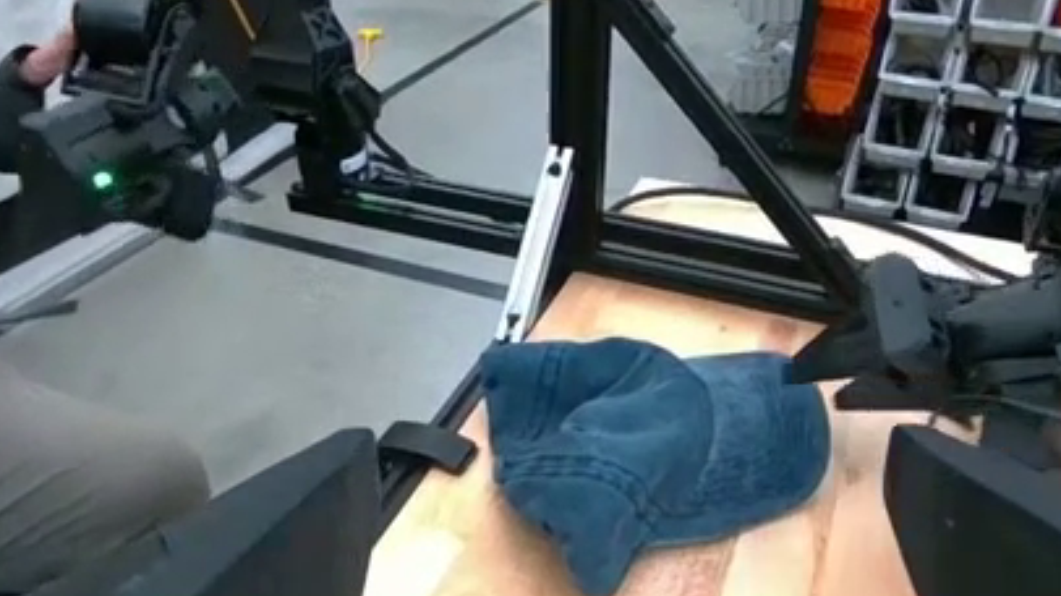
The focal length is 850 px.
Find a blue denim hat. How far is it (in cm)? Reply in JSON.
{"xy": [659, 450], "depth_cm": 45.2}
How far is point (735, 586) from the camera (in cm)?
44.2
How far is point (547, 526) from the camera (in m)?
0.436
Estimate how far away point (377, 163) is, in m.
0.774
